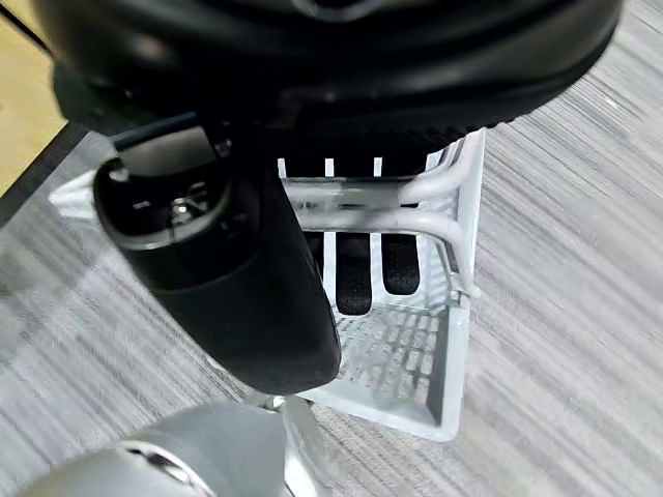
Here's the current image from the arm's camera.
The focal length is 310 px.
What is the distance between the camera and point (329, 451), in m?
About 0.583 m from the camera.
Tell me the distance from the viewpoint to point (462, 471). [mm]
Around 572 mm.
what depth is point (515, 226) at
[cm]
62.3 cm, roughly.
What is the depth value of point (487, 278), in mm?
Estimated at 613 mm.
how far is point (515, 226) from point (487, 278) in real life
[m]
That's roughly 0.119 m.
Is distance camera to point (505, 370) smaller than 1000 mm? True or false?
true
